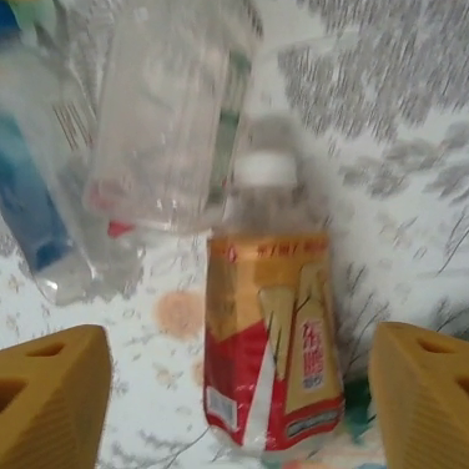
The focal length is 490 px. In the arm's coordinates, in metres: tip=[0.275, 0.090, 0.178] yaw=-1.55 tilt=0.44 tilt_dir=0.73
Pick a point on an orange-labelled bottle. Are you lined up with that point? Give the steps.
Orange-labelled bottle: pixel (273, 334)
Where the gripper would land: (336, 196)
Error right in the picture: about -0.019 m
Error up in the picture: about -0.050 m
Picture right, in the arm's axes = (cos(yaw), sin(yaw)) = (cos(-1.55), sin(-1.55)) = (0.021, -1.000)
Picture up, in the arm's axes = (-sin(yaw), cos(yaw)) = (1.000, 0.021)
Move = error right * picture right + error up * picture up = -0.019 * (0.021, -1.000) + (-0.050) * (1.000, 0.021) = (-0.050, 0.018) m
Goal = tip + move = (0.275, 0.090) + (-0.050, 0.018) = (0.225, 0.108) m
Distance to move = sqrt((-0.050)^2 + 0.018^2) = 0.053 m
Lined up (within 0.02 m)? 0.053 >= 0.02, so no
